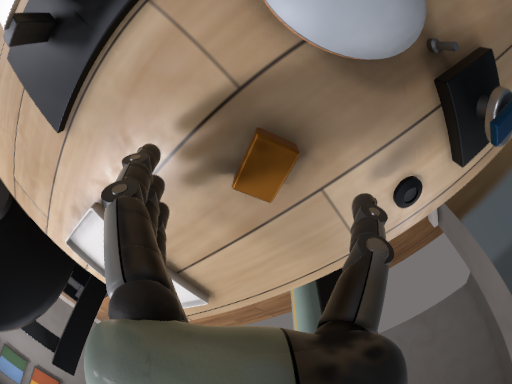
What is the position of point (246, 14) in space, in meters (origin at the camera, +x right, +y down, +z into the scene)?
(-0.006, -0.111, 0.095)

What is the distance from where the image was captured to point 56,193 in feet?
0.58

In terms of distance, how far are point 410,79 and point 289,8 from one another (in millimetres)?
107

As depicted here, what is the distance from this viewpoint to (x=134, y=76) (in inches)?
4.52

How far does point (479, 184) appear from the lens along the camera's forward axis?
1.263 ft

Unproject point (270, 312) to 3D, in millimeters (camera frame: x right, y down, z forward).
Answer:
(150, 1243, 1870)

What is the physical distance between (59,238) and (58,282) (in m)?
0.36

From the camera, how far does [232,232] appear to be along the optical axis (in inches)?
7.60

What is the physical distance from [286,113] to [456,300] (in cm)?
443.3

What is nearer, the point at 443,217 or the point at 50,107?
the point at 50,107

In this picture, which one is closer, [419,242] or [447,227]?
[447,227]

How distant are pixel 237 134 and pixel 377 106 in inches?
4.17

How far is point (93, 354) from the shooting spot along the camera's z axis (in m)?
0.02

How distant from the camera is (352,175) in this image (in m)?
0.16

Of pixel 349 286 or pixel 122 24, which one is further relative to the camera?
pixel 122 24

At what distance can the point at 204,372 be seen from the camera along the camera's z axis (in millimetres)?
22

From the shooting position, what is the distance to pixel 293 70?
115 millimetres

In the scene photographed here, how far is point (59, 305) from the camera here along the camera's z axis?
2.48 m

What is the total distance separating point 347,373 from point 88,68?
8.30 inches

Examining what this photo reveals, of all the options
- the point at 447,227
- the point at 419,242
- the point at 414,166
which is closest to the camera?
the point at 414,166

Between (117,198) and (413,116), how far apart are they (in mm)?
198

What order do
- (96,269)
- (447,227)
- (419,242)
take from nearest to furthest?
1. (96,269)
2. (447,227)
3. (419,242)

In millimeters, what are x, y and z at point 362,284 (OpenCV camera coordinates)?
(41, 36, 66)
